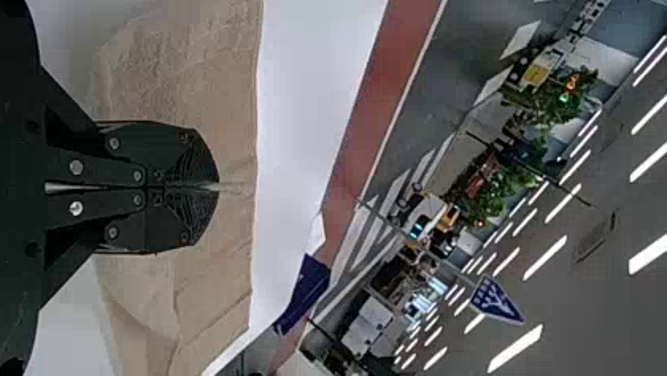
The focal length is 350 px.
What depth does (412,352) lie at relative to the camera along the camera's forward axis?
994.1cm

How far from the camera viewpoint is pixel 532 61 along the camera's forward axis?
739.6 cm

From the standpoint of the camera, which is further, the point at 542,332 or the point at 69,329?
the point at 542,332

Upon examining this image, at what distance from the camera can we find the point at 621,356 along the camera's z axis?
295.9 cm

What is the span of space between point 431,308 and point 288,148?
34.705 feet

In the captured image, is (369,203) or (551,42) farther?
(551,42)

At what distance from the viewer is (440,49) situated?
325.7 cm

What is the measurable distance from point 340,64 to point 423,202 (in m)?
5.43

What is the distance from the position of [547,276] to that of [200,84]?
6.75 m

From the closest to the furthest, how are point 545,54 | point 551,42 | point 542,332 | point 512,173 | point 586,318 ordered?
point 586,318, point 542,332, point 545,54, point 551,42, point 512,173

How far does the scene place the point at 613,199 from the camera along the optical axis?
17.652 ft

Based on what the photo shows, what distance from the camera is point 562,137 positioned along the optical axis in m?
10.56

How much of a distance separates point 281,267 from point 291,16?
0.58 m

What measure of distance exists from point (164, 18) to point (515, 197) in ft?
40.12

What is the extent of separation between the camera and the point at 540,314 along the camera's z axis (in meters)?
5.01

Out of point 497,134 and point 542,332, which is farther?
point 497,134

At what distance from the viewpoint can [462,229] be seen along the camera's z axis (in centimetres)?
1109.4

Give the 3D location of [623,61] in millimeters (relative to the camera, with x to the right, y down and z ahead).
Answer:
(8703, -3820, 10215)

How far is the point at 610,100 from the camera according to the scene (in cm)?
1013.1

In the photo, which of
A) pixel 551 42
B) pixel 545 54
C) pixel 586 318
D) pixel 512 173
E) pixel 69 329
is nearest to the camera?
pixel 69 329

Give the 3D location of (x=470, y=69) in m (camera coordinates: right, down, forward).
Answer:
(1.822, -1.583, 4.539)

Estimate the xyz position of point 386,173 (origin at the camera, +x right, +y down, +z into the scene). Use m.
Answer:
(0.657, -0.177, 4.262)

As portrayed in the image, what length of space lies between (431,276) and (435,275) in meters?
0.15
